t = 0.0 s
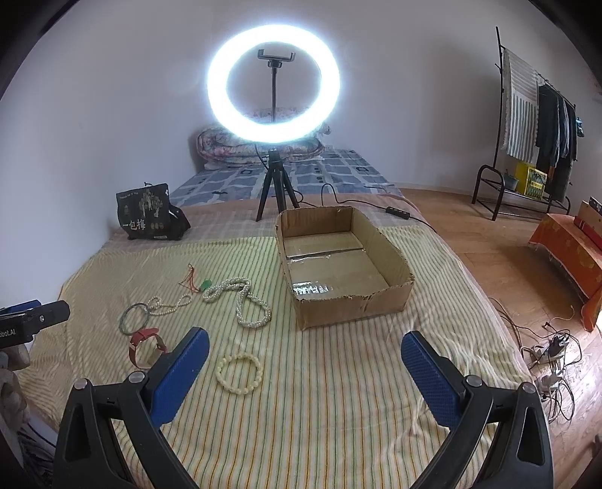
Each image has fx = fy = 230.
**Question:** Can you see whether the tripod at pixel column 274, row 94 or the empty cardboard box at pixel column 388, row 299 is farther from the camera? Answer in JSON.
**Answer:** {"value": "tripod"}

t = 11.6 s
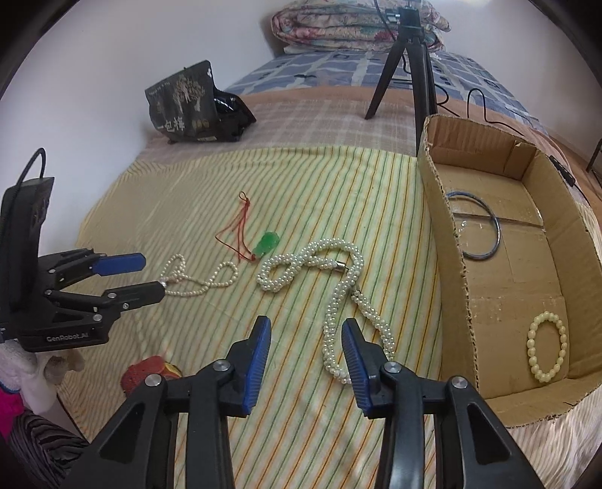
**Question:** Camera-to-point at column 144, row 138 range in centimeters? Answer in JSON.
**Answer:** {"value_cm": 42.3}

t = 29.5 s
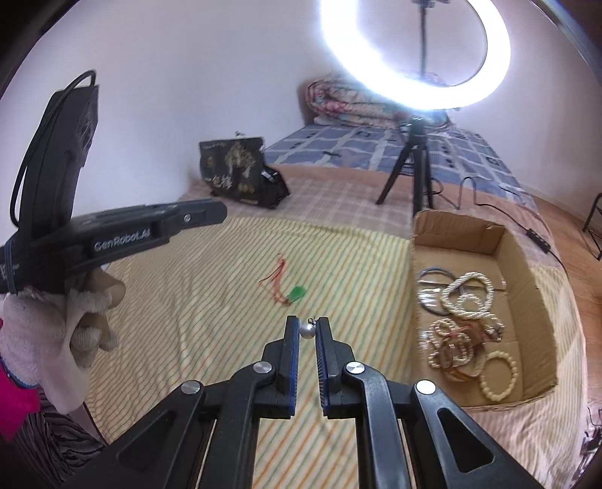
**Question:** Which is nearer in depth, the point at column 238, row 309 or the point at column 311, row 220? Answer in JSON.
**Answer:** {"value": "point at column 238, row 309"}

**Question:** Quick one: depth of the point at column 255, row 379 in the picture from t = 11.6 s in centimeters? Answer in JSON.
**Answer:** {"value_cm": 7.5}

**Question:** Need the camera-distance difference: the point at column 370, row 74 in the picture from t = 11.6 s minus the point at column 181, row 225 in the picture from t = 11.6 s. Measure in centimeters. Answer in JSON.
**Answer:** {"value_cm": 20.4}

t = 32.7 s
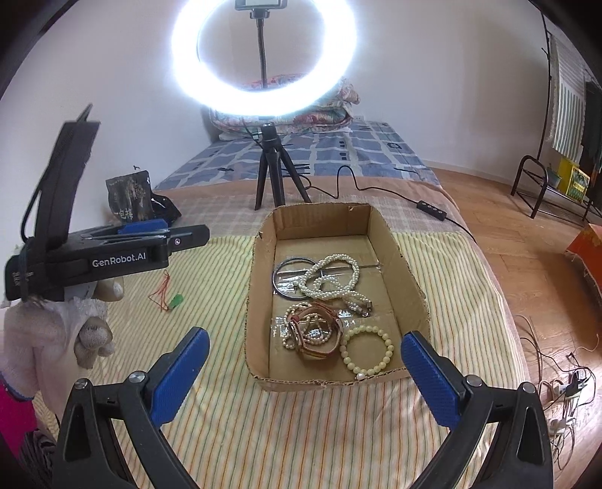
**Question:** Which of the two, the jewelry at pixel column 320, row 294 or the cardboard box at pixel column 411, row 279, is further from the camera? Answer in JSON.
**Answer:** {"value": "jewelry"}

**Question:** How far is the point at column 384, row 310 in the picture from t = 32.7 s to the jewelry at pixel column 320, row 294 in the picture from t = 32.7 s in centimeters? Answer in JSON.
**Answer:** {"value_cm": 8.4}

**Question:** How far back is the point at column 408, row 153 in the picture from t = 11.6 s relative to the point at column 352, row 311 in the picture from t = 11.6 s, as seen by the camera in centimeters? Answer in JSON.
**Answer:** {"value_cm": 7.6}

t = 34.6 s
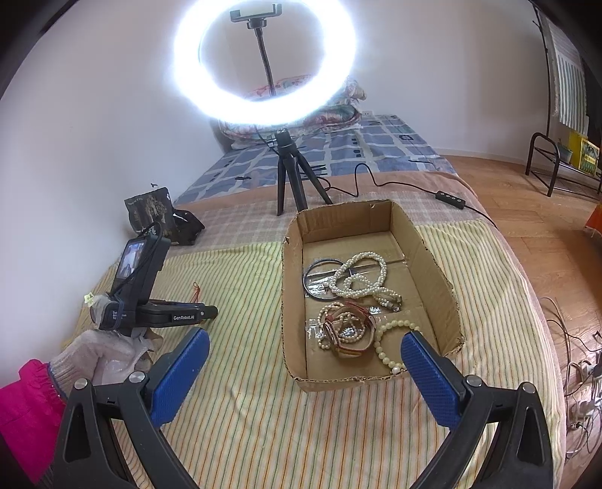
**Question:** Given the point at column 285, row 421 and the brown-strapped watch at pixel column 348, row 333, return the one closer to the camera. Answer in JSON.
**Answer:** {"value": "point at column 285, row 421"}

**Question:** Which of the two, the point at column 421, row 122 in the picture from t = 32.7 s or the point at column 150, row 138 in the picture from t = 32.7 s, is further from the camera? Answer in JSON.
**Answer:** {"value": "point at column 421, row 122 in the picture from t = 32.7 s"}

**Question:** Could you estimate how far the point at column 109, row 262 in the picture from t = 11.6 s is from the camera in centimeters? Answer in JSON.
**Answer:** {"value_cm": 16.4}

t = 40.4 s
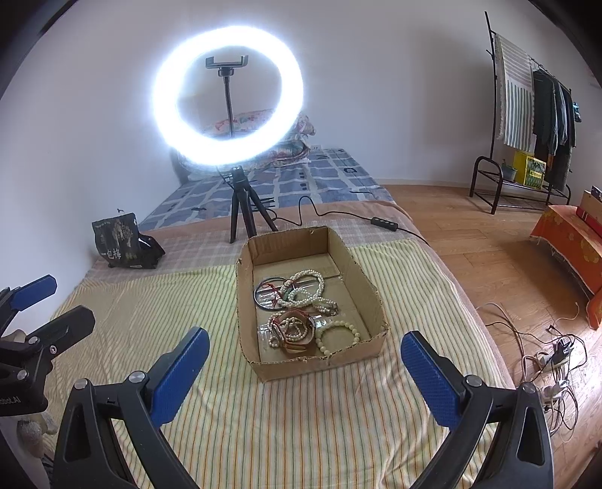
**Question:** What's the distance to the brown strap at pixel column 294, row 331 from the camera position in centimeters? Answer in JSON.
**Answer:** {"value_cm": 32.1}

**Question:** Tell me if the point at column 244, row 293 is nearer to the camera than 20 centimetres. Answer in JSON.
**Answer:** {"value": false}

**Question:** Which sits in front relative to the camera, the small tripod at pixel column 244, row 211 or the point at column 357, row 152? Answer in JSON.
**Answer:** {"value": "small tripod at pixel column 244, row 211"}

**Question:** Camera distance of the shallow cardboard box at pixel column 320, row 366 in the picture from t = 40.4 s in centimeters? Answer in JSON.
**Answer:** {"value_cm": 25.3}

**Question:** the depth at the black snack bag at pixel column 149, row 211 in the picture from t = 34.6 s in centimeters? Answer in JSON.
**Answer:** {"value_cm": 46.7}

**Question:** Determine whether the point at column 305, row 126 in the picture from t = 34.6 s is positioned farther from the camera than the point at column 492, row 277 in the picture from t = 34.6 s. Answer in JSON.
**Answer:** {"value": true}

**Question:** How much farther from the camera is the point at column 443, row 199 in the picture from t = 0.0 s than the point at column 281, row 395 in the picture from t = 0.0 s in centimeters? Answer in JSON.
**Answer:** {"value_cm": 137.4}

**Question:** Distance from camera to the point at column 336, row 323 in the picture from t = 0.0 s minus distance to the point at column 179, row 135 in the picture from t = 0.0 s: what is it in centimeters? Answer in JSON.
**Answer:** {"value_cm": -65.2}

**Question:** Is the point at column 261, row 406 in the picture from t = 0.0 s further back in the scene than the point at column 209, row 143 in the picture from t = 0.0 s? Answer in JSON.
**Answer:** {"value": false}

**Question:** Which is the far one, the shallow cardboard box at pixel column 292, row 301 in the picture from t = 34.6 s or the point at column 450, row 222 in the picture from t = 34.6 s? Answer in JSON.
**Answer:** {"value": "point at column 450, row 222 in the picture from t = 34.6 s"}

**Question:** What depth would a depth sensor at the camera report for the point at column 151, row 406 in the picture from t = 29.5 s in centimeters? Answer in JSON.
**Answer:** {"value_cm": 20.0}

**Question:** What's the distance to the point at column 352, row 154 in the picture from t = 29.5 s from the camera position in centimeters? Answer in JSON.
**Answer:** {"value_cm": 67.4}

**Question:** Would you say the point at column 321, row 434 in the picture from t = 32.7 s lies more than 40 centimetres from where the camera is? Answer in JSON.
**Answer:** {"value": false}

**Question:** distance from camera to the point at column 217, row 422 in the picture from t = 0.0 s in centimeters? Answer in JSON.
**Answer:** {"value_cm": 20.1}

